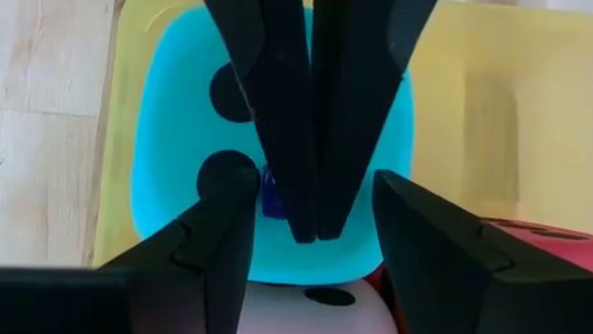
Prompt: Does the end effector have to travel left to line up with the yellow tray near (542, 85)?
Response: No

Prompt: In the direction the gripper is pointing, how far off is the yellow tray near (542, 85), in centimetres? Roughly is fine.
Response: 10

